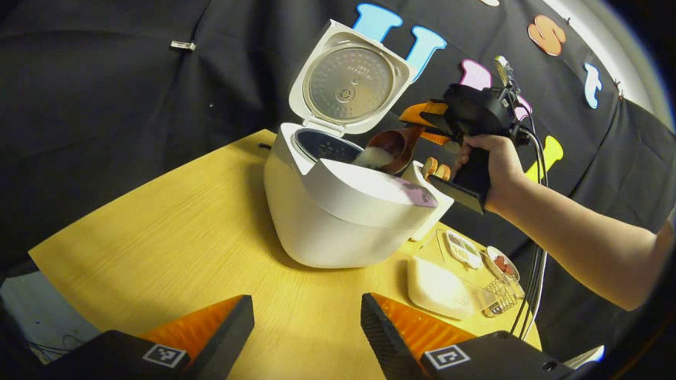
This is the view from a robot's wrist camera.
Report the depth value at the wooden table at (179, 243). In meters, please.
Maybe 0.294 meters.
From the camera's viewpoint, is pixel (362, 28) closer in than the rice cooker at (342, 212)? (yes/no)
no
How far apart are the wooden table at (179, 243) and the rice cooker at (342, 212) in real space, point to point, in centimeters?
Just about 23.6 centimeters.
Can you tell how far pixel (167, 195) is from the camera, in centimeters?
Around 35.8 centimeters.
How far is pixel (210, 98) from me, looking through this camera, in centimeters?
The depth is 72.3 centimeters.
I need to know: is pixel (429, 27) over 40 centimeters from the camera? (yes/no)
yes
